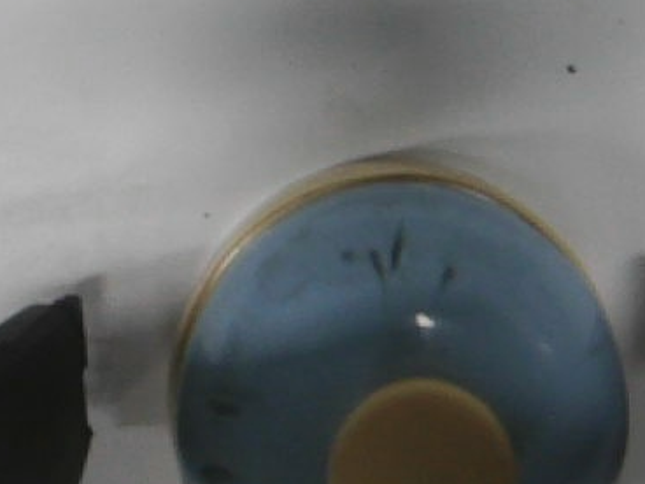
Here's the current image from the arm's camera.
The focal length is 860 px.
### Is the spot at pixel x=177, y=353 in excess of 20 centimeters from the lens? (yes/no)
no

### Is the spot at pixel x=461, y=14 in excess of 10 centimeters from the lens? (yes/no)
yes

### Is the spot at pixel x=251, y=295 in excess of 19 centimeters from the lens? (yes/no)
no

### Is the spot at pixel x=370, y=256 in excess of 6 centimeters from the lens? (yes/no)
yes

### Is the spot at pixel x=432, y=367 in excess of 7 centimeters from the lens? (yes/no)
yes

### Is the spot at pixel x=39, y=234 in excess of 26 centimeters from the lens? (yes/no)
no

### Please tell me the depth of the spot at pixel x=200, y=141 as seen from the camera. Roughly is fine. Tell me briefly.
The distance between the lens and the spot at pixel x=200, y=141 is 13 centimeters.

